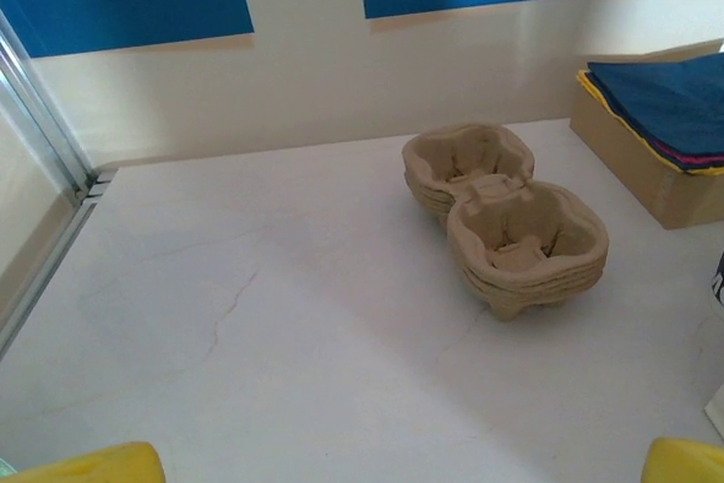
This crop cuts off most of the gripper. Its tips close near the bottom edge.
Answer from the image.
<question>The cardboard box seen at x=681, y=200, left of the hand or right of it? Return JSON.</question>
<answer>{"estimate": "right"}</answer>
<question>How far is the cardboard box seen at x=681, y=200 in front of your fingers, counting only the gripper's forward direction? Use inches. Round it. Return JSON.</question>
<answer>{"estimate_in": 13}</answer>
